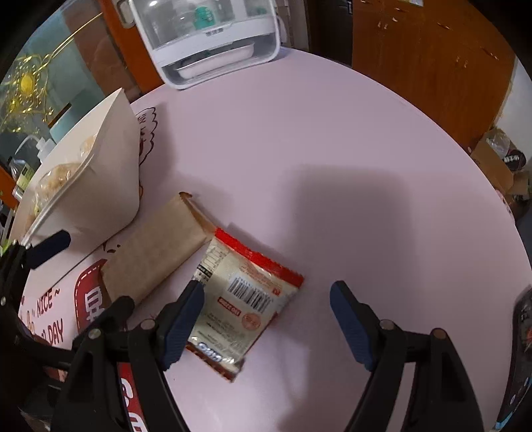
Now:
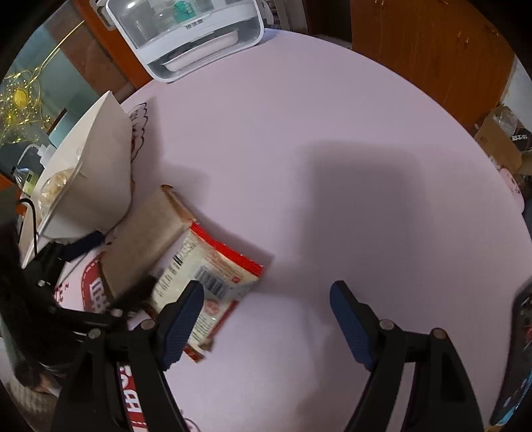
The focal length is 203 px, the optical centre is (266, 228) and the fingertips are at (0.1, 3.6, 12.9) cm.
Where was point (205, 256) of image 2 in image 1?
[239, 266]
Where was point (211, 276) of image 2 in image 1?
[249, 289]
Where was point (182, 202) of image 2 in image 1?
[202, 212]
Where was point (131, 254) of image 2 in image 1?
[141, 263]
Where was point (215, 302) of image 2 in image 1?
[256, 317]
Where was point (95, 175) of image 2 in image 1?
[104, 172]
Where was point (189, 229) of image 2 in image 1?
[213, 238]
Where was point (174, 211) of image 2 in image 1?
[194, 220]
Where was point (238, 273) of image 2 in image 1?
[277, 284]
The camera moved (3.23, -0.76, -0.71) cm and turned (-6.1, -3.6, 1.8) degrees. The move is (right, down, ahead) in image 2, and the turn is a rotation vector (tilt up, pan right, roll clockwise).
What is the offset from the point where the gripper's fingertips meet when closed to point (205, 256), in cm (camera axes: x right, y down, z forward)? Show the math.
Match in image 1: (239, 266)
Lens distortion: small
Corrected for the turn = (239, 266) rotated by (6.1, 3.6, -1.8) degrees = (253, 244)
Disparity in x = 253 - 205 = 48 px
Pixels from centre = 253 - 266 = -13 px
Depth = (focal length · move right - pixels from centre · move ahead) / disparity = (203 · 3.23 - (-13) · (-0.71)) / 48 = (655.69 - 9.23) / 48 = 646.46 / 48 = 13.5 cm
Right of the camera = (x - centre x) · depth / focal length = (205 - 266) · 13.5 / 203 = -4.1 cm
Down from the camera = (y - centre y) · depth / focal length = (256 - 228) · 13.5 / 203 = 1.9 cm
From the fingertips = (right, down, depth) - fingertips = (-4.1, 1.9, 13.5) - (0.1, 3.6, 12.9) = (-4.2, -1.7, 0.6) cm
If I closed now, would that point be between the fingertips? maybe
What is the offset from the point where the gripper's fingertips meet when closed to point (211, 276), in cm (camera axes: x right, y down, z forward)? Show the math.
Match in image 1: (249, 289)
Lens distortion: small
Corrected for the turn = (249, 289) rotated by (6.1, 3.6, -1.8) degrees = (264, 266)
Disparity in x = 264 - 211 = 53 px
Pixels from centre = 264 - 266 = -2 px
Depth = (focal length · move right - pixels from centre · move ahead) / disparity = (203 · 3.23 - (-2) · (-0.71)) / 53 = (655.69 - 1.42) / 53 = 654.27 / 53 = 12.3 cm
Right of the camera ≈ -3.5 cm
Down from the camera ≈ 3.1 cm
From the fingertips = (right, down, depth) - fingertips = (-3.5, 3.1, 12.3) - (0.1, 3.6, 12.9) = (-3.6, -0.5, -0.6) cm
If I closed now, would that point be between the fingertips? maybe
